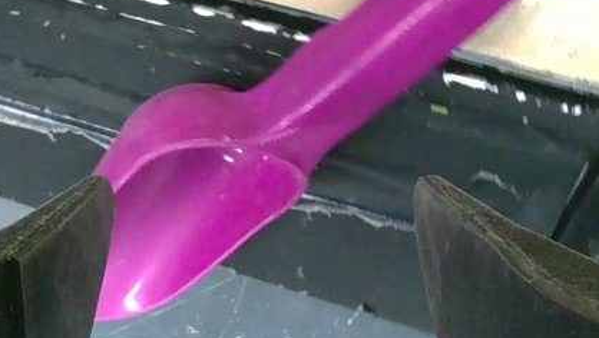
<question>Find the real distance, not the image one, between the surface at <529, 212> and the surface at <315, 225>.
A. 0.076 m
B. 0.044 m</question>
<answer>A</answer>
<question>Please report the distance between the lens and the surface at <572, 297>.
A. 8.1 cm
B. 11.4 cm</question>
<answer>A</answer>
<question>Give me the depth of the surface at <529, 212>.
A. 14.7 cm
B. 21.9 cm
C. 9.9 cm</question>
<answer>B</answer>
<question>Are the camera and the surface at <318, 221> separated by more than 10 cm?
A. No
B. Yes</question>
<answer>B</answer>
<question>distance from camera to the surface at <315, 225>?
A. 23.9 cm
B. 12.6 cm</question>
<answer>A</answer>
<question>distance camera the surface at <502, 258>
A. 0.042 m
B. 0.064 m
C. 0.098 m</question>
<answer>C</answer>
